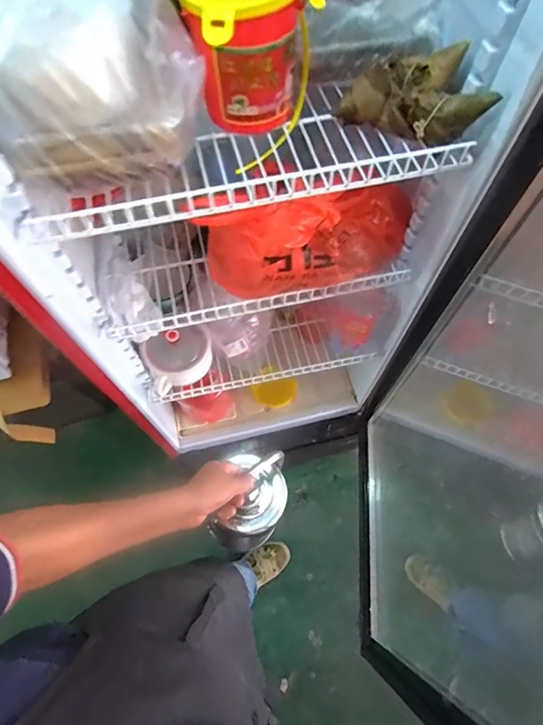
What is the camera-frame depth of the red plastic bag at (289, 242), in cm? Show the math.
Edge pixels: (206, 259), (408, 225)
True size parallel to the image plane ≈ 29.0 cm
Size in pixels = √((408 − 206)² + (259 − 225)²) = 205 px
Focal length ≈ 400 px
Depth = focal length × true size / size in pixels = 400 × 29.0 / 205 = 56.6 cm
